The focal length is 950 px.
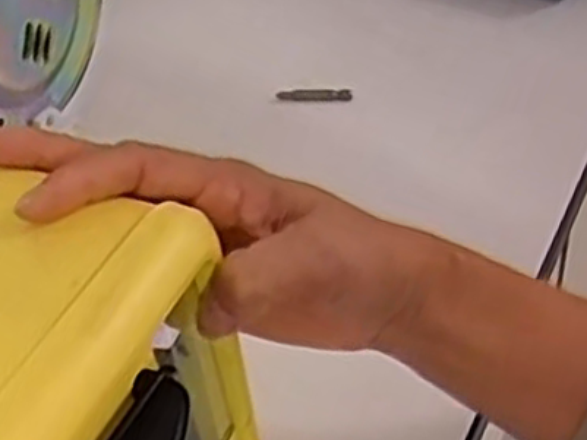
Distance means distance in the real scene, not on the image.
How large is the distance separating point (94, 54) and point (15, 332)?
36.7 cm

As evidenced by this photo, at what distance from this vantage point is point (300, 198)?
0.34 m

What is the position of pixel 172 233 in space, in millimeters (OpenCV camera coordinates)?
(-39, 4, 309)

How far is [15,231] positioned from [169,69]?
368mm

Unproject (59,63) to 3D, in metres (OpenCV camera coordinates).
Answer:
(-0.141, -0.094, 0.566)

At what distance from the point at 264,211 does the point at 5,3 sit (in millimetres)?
252

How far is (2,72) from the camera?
0.52 meters

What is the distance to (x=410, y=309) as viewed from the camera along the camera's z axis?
13.86 inches

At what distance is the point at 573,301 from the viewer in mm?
379

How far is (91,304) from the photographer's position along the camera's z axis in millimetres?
287

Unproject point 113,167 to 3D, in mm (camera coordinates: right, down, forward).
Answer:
(-61, -18, 322)

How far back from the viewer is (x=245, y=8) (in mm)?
684

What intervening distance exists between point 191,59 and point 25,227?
372 millimetres

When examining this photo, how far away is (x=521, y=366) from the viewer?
14.41 inches

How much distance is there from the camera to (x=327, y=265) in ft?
1.04

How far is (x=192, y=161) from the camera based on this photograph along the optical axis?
13.22 inches

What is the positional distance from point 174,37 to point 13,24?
0.562 ft

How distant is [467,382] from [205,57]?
1.195 ft
